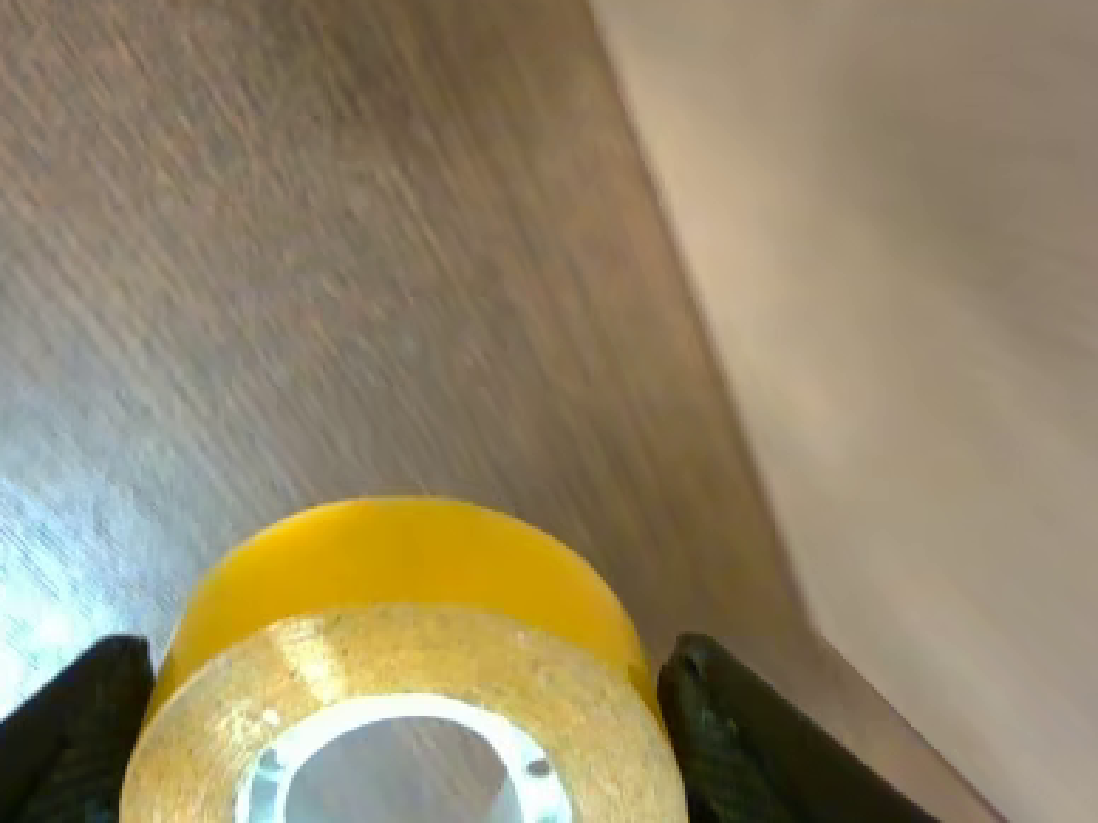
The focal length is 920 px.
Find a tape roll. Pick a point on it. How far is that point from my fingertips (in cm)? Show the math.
Where the fingertips would meet: pixel (408, 681), depth ≈ 9.5 cm
Tape roll: pixel (403, 623), depth ≈ 7.5 cm
Forward = object depth - fingertip depth = 7.5 - 9.5 = -2.0 cm
Right of the fingertips ≈ 0.0 cm
Down from the fingertips ≈ -1.2 cm
Distance = sqrt(forward^2 + right^2 + down^2) = sqrt((-2.0)^2 + 0.0^2 + (-1.2)^2) = 2.3 cm
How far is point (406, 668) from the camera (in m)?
0.08
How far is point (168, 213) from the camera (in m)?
0.15
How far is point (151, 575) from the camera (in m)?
0.18
